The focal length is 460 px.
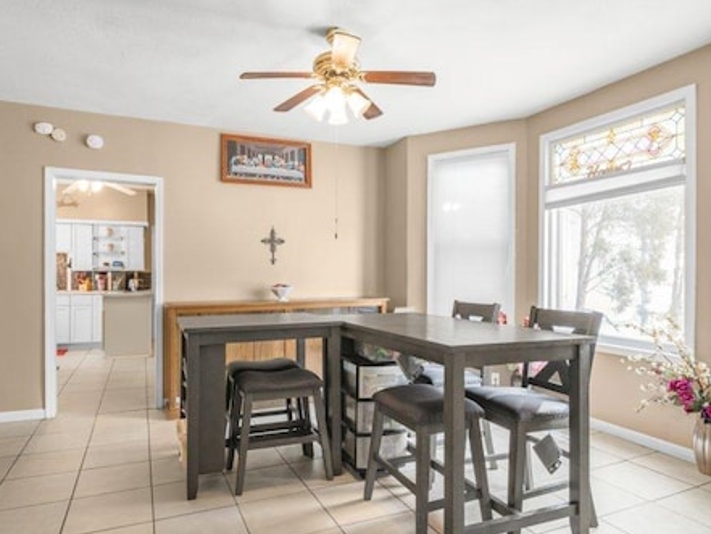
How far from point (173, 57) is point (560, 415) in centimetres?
305

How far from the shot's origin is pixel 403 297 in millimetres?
4827

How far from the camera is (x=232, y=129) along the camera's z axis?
177 inches

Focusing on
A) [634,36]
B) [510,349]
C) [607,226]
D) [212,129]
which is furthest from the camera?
[212,129]

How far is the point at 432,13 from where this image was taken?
2578 millimetres

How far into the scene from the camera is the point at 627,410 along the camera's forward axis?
3.45 m

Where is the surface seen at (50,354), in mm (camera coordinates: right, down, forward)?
(-2578, 736, 3727)

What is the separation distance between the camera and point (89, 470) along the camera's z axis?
106 inches

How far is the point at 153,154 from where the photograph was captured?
13.7ft

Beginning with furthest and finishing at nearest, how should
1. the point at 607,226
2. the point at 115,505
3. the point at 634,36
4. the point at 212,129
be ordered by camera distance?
the point at 212,129
the point at 607,226
the point at 634,36
the point at 115,505

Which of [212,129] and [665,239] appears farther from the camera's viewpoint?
[212,129]

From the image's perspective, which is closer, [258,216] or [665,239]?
[665,239]

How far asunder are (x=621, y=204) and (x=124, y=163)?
413 cm

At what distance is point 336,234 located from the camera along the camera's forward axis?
501cm

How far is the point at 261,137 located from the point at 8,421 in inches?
132

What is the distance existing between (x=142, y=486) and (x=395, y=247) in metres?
3.33

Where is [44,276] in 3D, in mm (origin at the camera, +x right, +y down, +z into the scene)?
(-2618, 83, 3717)

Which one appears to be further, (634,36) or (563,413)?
(634,36)

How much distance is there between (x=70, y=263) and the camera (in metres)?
7.28

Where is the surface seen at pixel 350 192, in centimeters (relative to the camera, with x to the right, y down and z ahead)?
(-7, -81, 509)

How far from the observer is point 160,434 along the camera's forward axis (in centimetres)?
337

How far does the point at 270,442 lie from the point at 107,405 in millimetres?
2374

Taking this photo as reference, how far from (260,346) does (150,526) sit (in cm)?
213
